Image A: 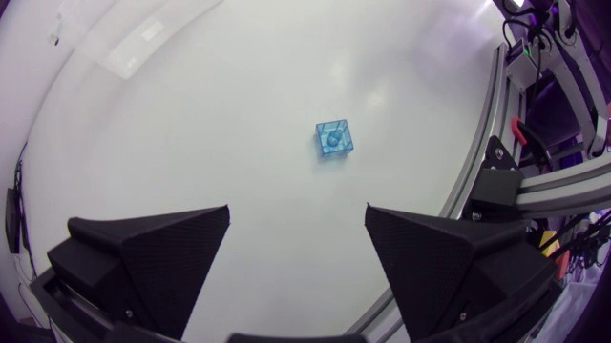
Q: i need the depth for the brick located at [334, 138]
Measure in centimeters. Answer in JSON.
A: {"value_cm": 20.8}
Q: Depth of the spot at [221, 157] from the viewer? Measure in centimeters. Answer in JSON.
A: {"value_cm": 22.8}
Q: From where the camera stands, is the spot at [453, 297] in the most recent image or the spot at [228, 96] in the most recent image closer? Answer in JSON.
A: {"value": "spot at [453, 297] in the most recent image"}
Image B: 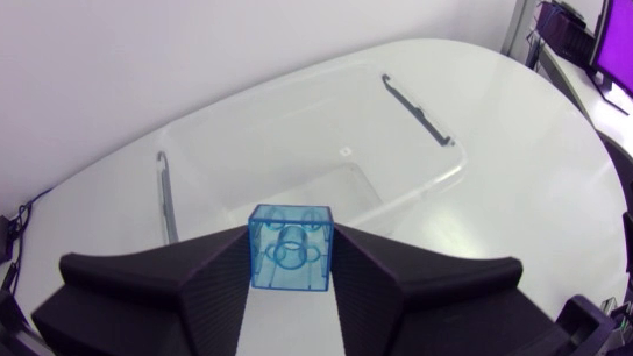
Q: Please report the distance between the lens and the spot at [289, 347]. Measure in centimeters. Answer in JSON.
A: {"value_cm": 28.4}
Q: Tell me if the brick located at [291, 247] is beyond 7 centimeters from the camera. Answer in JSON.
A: {"value": true}
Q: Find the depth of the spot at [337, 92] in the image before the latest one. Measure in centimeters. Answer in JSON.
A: {"value_cm": 24.3}
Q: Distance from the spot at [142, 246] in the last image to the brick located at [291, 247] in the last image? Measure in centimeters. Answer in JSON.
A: {"value_cm": 38.5}
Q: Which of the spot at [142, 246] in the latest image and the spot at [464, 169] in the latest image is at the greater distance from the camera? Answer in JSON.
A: {"value": "spot at [464, 169] in the latest image"}
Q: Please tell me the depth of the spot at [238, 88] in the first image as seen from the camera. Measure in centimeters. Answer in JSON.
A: {"value_cm": 24.7}
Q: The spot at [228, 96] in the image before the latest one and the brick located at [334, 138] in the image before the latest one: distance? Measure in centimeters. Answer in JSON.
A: {"value_cm": 13.5}
